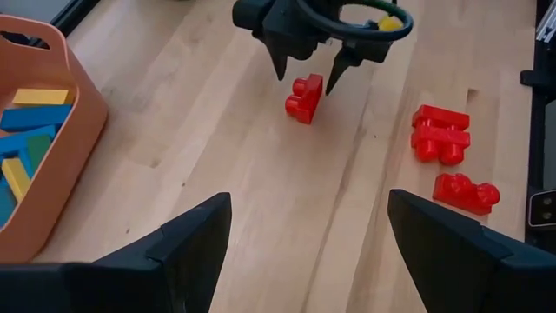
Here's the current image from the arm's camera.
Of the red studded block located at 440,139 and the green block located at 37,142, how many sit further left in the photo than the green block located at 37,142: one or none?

none

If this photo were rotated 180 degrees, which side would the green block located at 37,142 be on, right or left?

right

